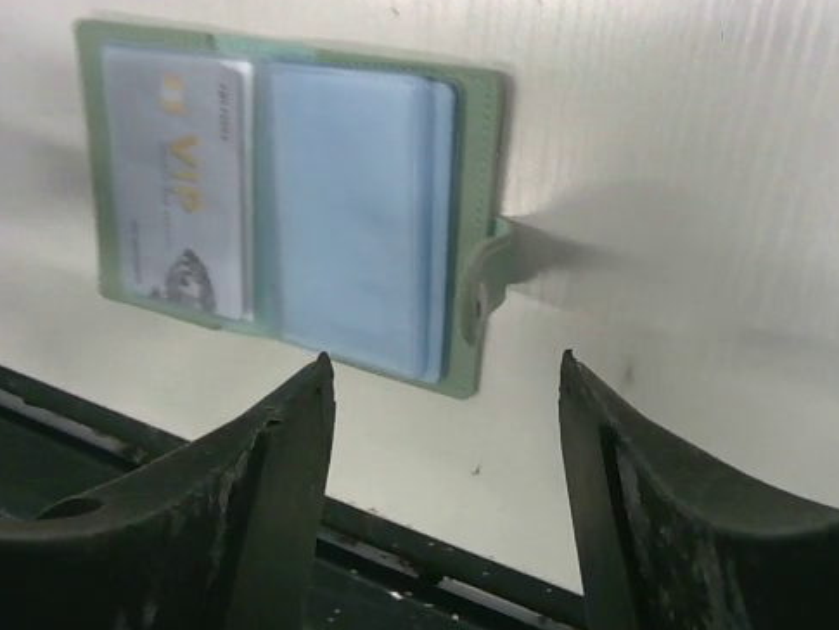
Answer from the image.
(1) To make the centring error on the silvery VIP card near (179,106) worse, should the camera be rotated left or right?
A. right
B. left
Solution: A. right
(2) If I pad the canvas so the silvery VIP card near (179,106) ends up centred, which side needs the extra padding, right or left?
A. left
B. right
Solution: A. left
